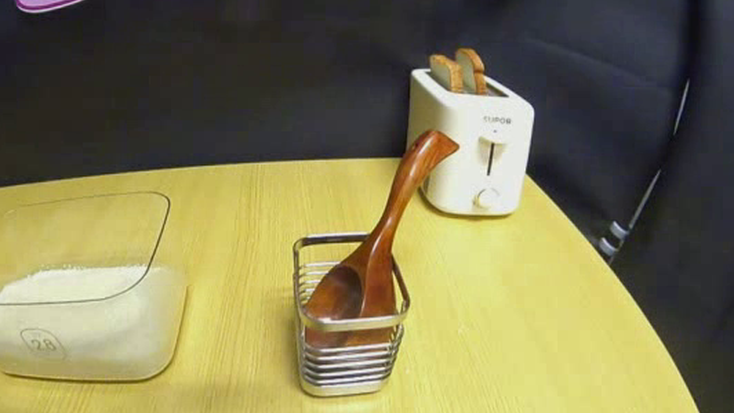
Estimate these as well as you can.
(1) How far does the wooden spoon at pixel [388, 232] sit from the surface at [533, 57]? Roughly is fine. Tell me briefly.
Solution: approx 50 centimeters
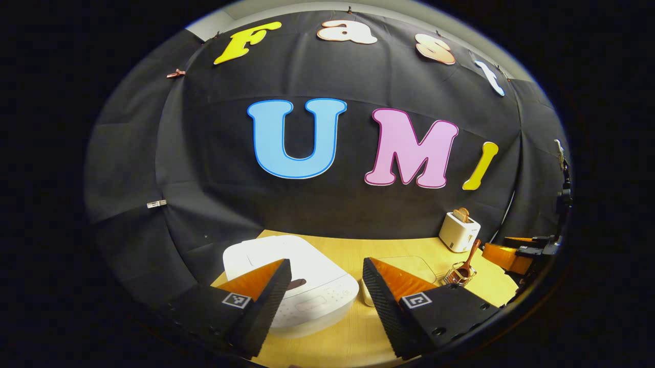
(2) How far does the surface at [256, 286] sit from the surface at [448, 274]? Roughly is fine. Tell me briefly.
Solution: approx 61 centimeters
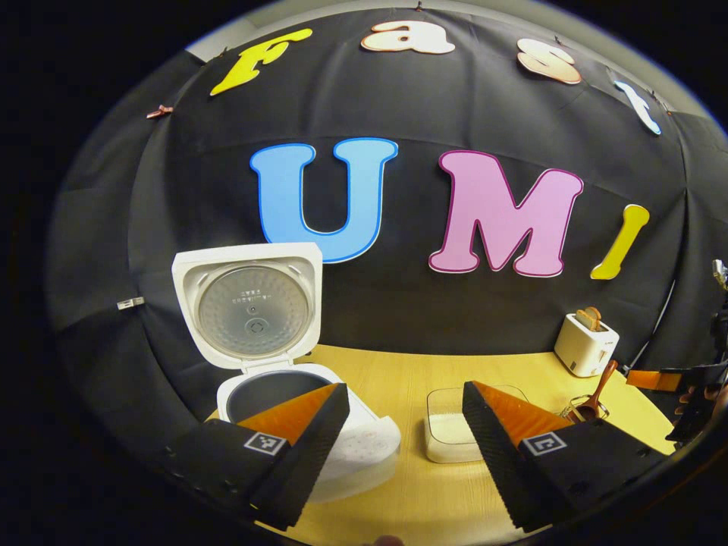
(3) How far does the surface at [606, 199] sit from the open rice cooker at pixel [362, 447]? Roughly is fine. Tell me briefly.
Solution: approx 78 centimeters
